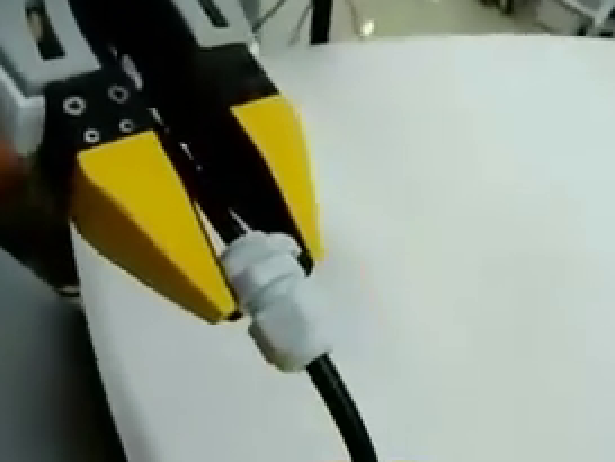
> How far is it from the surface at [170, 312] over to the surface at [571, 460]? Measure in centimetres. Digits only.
28.9
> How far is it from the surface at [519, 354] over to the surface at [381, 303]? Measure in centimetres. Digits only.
10.8
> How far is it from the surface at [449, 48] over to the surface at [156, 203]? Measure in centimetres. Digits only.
69.9
